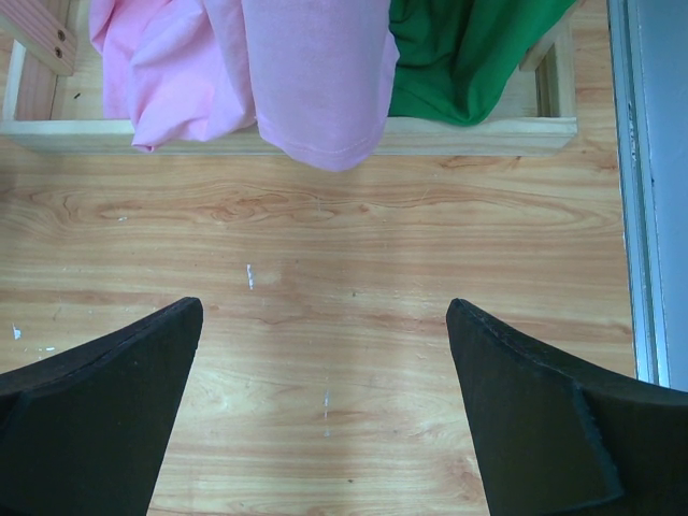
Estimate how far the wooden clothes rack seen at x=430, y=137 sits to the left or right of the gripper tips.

Best guess: 9.2 cm to the right.

